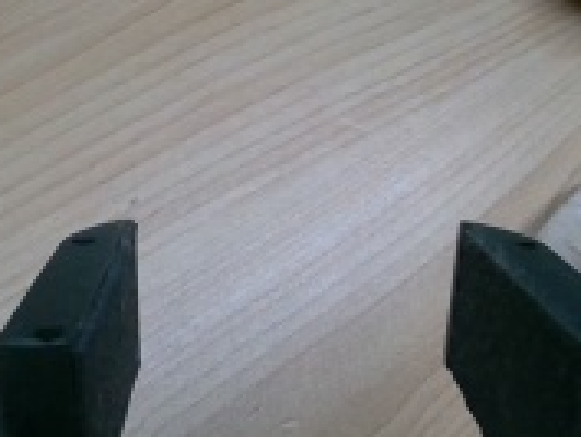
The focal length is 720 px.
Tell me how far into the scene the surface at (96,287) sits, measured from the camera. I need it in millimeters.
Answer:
83 mm
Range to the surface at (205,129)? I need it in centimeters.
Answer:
19.0 cm
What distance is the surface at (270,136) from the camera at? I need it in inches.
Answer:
7.5 in
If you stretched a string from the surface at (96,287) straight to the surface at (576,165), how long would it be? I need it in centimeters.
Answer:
15.1 cm
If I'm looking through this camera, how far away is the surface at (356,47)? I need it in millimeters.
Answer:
214 mm
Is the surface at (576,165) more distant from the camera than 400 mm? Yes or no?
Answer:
no
